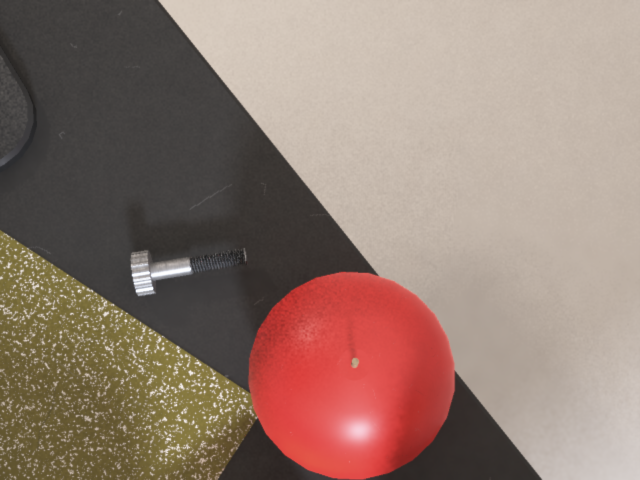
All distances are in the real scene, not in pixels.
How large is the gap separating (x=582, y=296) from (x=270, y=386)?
997 millimetres

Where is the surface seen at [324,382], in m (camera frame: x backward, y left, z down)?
(-0.391, -0.002, 0.052)

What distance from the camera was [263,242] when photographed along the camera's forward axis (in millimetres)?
479

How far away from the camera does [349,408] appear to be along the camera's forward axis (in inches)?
15.34

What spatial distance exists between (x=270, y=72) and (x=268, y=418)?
3.400 ft

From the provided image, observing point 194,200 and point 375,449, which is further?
point 194,200

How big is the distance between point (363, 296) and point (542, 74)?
1062 millimetres

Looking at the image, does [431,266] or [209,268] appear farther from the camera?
[431,266]

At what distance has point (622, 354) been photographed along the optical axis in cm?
132.1

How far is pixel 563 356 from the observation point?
1320 mm

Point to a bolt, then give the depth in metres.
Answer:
(177, 267), 0.462 metres

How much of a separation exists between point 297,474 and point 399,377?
0.090 metres

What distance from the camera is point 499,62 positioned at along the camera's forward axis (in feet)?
4.611

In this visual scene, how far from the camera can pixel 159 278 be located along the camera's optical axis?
464mm

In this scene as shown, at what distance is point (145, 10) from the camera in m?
0.503

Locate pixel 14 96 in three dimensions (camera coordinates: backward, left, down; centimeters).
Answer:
(-48.3, 13.8, -6.5)

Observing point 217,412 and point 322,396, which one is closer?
point 322,396

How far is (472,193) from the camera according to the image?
1366 millimetres
